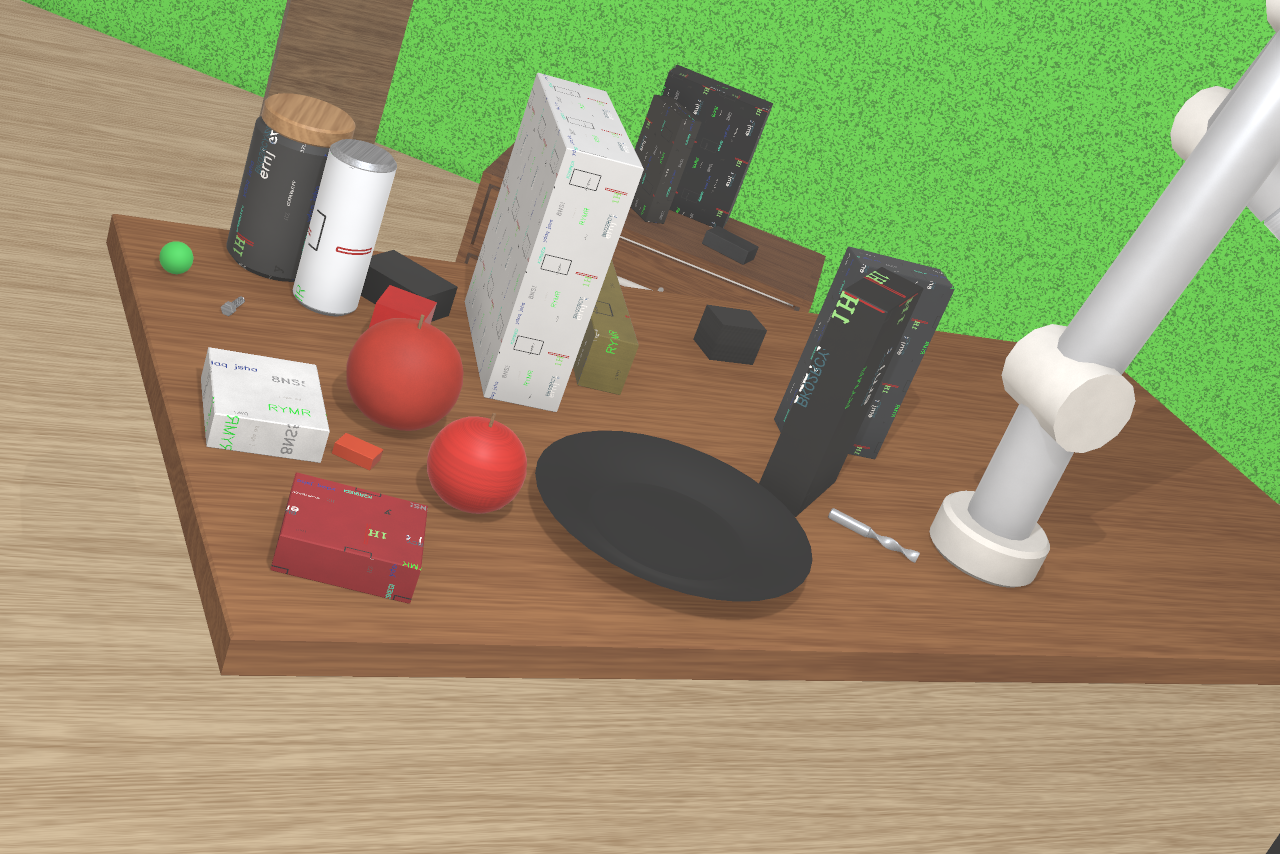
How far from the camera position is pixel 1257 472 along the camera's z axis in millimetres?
4159

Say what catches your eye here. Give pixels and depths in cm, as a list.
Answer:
- bolt (232, 306): 124.2 cm

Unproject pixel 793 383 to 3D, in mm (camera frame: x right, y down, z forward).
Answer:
(131, -37, 1387)

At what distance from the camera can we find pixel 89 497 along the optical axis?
251.2 centimetres

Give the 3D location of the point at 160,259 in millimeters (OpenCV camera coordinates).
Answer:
(-373, -130, 1264)

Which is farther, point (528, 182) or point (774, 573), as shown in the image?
point (528, 182)

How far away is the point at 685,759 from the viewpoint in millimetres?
2444

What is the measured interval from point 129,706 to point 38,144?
1836mm

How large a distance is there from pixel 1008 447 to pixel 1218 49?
9.394 feet

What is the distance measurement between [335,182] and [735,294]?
4.321ft

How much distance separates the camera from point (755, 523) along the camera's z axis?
3.995 feet

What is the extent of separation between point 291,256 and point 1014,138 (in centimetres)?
293.9

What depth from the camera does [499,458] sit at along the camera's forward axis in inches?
42.68

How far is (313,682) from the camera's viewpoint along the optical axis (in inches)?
91.03

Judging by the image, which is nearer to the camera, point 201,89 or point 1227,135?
point 1227,135

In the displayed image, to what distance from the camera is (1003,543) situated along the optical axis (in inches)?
50.06

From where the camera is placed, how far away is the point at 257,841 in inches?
79.41
